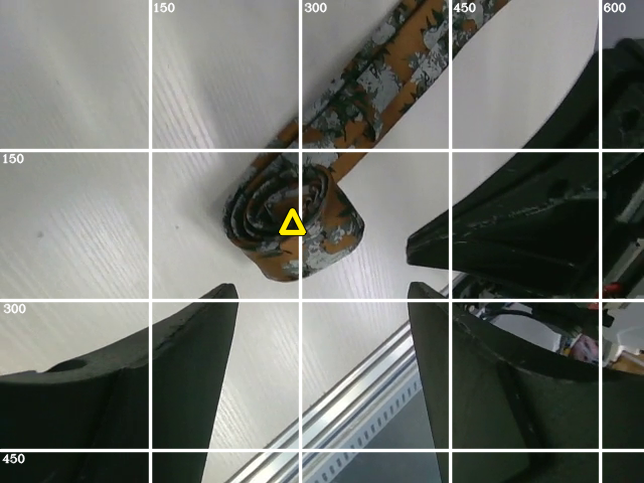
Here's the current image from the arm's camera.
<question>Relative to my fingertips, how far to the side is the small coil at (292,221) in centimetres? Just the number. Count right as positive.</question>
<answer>-1.5</answer>
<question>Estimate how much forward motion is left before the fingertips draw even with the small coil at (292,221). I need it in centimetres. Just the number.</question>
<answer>7.8</answer>
